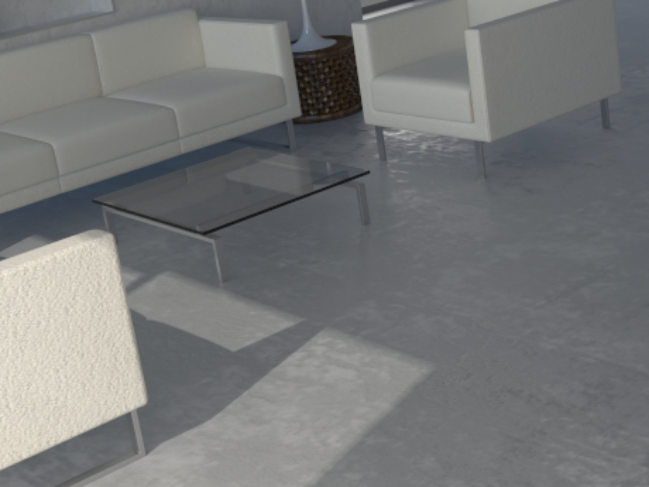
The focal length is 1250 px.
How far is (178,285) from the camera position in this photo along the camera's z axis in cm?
423

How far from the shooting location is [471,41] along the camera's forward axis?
183 inches

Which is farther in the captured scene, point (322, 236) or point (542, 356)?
point (322, 236)

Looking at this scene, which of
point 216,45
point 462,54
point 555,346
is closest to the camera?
point 555,346

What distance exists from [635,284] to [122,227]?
2159 millimetres

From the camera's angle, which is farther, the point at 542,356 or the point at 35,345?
the point at 542,356

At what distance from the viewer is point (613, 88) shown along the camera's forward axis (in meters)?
5.15

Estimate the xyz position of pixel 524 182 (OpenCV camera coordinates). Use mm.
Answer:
(759, -231, 4743)

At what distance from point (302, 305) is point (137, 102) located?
1.86 metres

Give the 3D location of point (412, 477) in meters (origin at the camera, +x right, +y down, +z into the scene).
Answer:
(0.20, 0.52, 2.82)

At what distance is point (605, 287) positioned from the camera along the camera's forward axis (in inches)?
145

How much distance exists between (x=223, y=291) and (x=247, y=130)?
152cm

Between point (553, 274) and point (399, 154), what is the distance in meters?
1.67

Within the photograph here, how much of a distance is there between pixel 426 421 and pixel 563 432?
1.12ft

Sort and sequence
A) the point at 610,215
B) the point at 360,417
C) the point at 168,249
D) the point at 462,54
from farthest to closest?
1. the point at 462,54
2. the point at 168,249
3. the point at 610,215
4. the point at 360,417

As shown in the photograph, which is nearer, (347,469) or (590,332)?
(347,469)

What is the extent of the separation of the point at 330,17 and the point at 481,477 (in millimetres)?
4321

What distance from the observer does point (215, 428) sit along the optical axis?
3.19 meters

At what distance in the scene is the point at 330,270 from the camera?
164 inches

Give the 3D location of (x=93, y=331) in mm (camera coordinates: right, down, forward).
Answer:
(-531, 201, 2898)

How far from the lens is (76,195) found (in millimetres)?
5526

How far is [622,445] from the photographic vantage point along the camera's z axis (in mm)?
2813

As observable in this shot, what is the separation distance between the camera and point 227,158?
4.98m
